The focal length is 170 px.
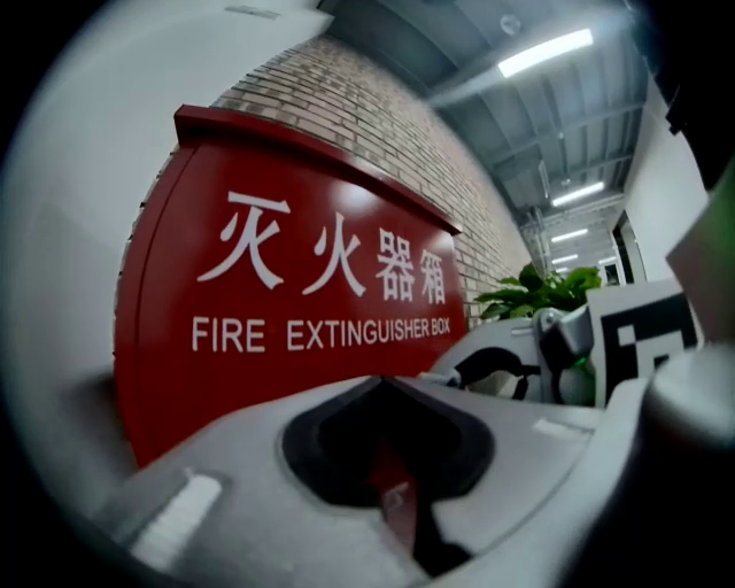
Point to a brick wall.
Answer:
[378, 125]

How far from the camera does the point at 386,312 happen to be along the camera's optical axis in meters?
0.14

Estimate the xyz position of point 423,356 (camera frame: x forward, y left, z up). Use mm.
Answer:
(165, -49, -65)

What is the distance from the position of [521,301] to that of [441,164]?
2.754 feet

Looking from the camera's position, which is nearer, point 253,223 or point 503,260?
point 253,223

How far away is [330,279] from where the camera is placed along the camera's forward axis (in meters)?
0.12

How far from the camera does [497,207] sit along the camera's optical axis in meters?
1.69

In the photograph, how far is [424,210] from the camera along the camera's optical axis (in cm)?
20.3

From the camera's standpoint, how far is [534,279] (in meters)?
0.43

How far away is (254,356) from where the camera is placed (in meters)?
0.08

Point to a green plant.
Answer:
[540, 292]

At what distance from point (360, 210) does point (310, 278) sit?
0.256 feet

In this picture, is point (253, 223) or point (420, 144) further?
point (420, 144)

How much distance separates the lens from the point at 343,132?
0.42 meters

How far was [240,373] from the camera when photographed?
0.07 meters

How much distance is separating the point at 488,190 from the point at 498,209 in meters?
0.28

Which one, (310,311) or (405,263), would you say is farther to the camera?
(405,263)

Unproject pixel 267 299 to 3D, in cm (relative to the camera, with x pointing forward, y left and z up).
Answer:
(9.1, 6.2, -0.4)

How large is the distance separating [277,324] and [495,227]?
1.78 meters
